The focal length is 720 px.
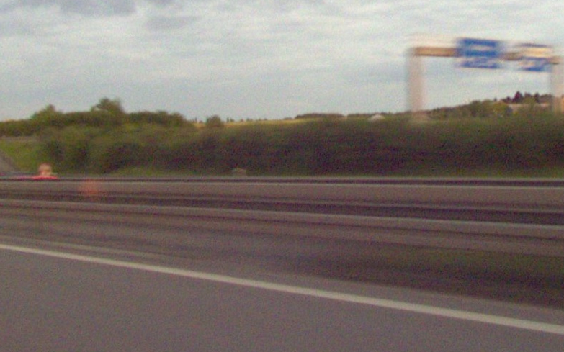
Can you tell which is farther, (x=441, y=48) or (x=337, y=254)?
(x=441, y=48)

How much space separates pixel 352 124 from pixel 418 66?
859 cm

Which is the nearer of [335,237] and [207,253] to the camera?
[335,237]

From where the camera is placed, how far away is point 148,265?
11642mm

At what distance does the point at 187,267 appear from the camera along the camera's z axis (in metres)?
11.1

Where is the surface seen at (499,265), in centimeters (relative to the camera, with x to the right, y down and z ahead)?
(285, 114, 931)

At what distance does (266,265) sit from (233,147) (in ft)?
172

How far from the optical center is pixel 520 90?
201 ft

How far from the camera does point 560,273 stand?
29.2 ft

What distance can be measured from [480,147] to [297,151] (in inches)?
784

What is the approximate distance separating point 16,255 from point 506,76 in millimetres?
50407

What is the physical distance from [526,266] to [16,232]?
13.6 meters

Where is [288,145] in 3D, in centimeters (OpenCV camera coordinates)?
(60, -238, 5627)

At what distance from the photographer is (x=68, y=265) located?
465 inches

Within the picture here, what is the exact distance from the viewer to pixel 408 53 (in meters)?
55.0

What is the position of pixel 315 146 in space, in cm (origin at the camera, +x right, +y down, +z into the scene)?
(248, -206, 5156)

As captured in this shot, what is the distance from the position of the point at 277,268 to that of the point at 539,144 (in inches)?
1221

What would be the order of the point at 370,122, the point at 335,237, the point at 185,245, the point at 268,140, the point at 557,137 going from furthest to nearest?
the point at 268,140 > the point at 370,122 > the point at 557,137 > the point at 185,245 > the point at 335,237

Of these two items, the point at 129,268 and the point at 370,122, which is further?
the point at 370,122

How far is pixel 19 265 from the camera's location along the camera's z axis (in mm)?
11952

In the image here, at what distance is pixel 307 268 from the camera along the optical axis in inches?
417

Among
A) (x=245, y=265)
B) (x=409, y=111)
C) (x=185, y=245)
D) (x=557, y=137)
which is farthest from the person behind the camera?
(x=409, y=111)

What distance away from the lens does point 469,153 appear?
41.8 metres
